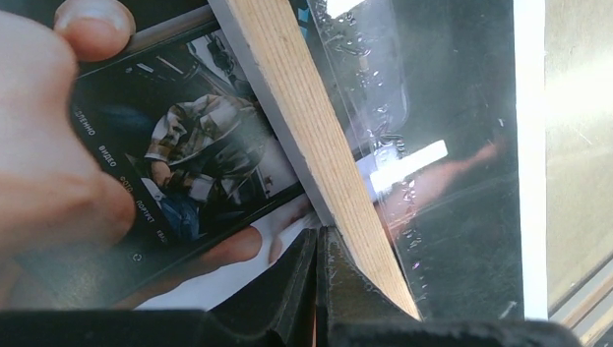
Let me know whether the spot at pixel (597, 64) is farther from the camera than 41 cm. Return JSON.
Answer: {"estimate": false}
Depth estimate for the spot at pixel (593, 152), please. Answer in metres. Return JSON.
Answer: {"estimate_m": 0.238}
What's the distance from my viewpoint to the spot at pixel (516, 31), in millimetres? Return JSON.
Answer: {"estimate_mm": 172}
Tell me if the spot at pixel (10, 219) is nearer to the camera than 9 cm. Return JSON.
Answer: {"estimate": false}
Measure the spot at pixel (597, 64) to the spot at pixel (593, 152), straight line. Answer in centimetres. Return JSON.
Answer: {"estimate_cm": 5.6}
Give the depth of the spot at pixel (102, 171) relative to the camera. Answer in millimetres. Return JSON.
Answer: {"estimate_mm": 128}
